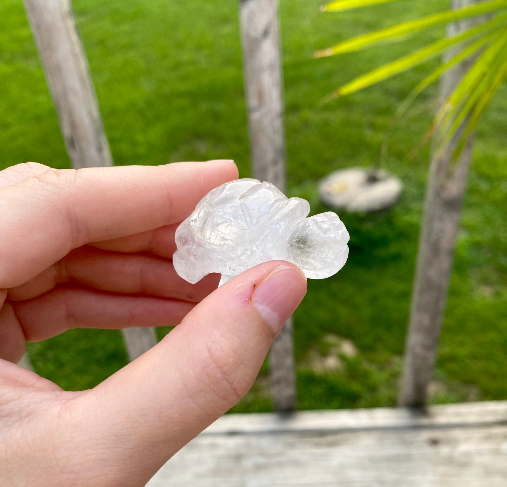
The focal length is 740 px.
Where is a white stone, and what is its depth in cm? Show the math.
Pixel: (256, 234)
Opposite edges: (176, 232), (347, 235)
Size in the image = √((347 - 176)² + (235 - 232)²) = 171 px
True size ≈ 3.9 cm
Depth = focal length × true size / size in the image = 740 × 3.9 / 171 = 16.9 cm
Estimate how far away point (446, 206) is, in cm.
23.3
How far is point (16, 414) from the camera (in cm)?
14.3
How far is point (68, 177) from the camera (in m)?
0.17
